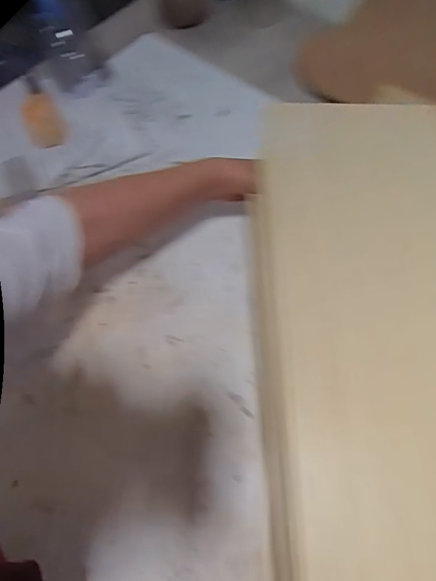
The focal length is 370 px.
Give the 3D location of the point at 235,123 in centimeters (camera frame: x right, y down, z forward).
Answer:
(3.1, -29.2, 64.1)

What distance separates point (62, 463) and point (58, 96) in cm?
61.4

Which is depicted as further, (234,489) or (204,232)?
(204,232)

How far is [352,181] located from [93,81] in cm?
52.9

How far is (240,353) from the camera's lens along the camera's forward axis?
0.464 metres

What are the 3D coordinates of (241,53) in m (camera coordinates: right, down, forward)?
(0.049, -0.493, 0.762)

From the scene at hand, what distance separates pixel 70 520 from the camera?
384 mm

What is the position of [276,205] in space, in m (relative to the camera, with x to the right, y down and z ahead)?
(0.077, -0.111, 0.480)

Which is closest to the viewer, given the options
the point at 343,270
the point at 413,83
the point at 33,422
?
the point at 33,422

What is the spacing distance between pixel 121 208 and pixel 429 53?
81.9 centimetres

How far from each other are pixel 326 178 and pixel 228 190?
0.398 ft

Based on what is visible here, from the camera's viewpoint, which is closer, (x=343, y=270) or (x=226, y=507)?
(x=226, y=507)

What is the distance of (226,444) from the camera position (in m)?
0.415

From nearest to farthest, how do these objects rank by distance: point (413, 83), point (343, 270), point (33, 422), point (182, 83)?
point (33, 422)
point (343, 270)
point (182, 83)
point (413, 83)

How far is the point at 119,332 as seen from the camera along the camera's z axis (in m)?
0.475

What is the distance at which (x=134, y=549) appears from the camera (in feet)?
1.223

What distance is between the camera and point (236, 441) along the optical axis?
417mm

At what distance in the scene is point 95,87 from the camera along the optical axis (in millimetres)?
689

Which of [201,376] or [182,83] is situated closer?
[201,376]

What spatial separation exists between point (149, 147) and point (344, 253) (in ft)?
1.212

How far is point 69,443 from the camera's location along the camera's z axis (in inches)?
16.59

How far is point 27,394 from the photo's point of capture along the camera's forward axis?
44.6 centimetres

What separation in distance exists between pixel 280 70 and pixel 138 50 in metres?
0.296
